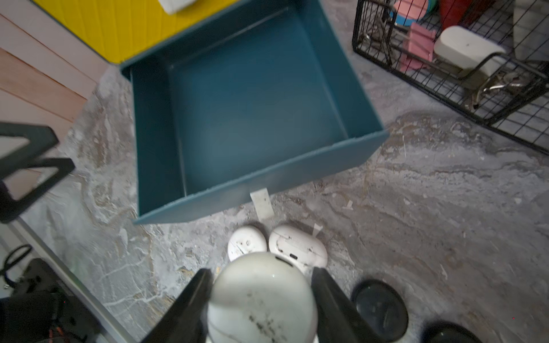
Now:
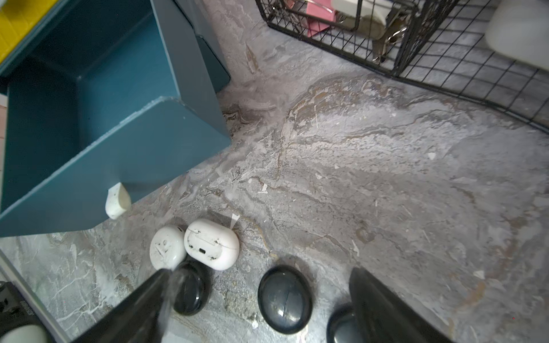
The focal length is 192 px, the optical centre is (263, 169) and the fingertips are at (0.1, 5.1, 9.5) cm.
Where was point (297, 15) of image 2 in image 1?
[398, 51]
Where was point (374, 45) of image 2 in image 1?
[467, 92]
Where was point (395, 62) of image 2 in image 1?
[496, 114]
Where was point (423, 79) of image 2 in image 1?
[515, 132]
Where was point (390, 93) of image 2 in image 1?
[479, 138]
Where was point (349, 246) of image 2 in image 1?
[438, 270]
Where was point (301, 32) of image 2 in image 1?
[392, 65]
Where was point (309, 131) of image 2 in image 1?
[397, 158]
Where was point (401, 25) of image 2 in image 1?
[495, 82]
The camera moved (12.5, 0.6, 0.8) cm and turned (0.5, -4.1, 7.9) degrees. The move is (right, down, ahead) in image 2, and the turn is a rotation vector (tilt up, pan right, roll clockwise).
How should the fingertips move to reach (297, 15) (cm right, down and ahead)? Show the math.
Same point in image 1: (398, 51)
Lens distortion: small
With the camera's turn undone = (398, 51) rotated by (-0.5, 4.1, -7.9) degrees = (400, 28)
Parallax in x = 400 - 297 = 103 px
Pixels from centre = 400 - 263 = 137 px
Depth = (focal length * move right - pixels from centre * move ahead) / parallax = (192 * 12.5 - 137 * 0.8) / 103 = (2400 - 109.6) / 103 = 2290.4 / 103 = 22.2 cm
Right of the camera ~ 4.0 cm
Down from the camera ~ -16.6 cm
From the fingertips = (right, down, depth) - fingertips = (4.0, -16.6, 22.2) - (0.1, 5.1, 9.5) = (3.9, -21.7, 12.7) cm
Would closing now pinch that exact spot? no
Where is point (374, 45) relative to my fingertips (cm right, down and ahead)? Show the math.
Same point in image 1: (467, 92)
Lens distortion: small
With the camera's turn undone = (467, 92) rotated by (-0.5, 4.1, -7.9) degrees = (484, 57)
Parallax in x = 484 - 374 = 110 px
Pixels from centre = 484 - 263 = 221 px
Depth = (focal length * move right - pixels from centre * move ahead) / parallax = (192 * 12.5 - 221 * 0.8) / 110 = (2400 - 176.8) / 110 = 2223.2 / 110 = 20.2 cm
Right of the camera ~ 11.8 cm
Down from the camera ~ -12.2 cm
From the fingertips = (right, down, depth) - fingertips = (11.8, -12.2, 20.2) - (0.1, 5.1, 9.5) = (11.7, -17.3, 10.7) cm
Would closing now pinch that exact spot? no
